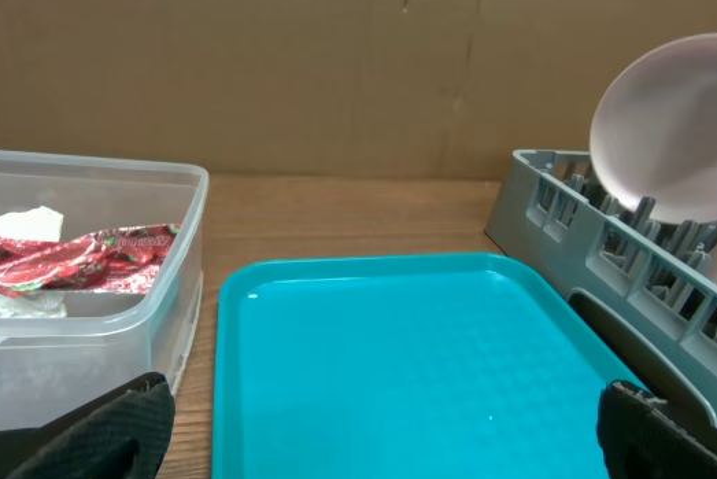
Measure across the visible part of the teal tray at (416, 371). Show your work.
True size ≈ 31.0 cm
Opposite edges: (215, 369), (628, 369)
Size in pixels = 628 − 215 = 413 px
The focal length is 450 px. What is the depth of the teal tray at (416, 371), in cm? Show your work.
Distance = focal length × true size / size in pixels = 450 × 31.0 / 413 = 33.8 cm
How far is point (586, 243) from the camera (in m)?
0.409
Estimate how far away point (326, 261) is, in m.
0.414
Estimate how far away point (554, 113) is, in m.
0.673
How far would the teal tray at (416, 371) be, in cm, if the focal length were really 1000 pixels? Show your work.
Distance = focal length × true size / size in pixels = 1000 × 31.0 / 413 = 75.1 cm
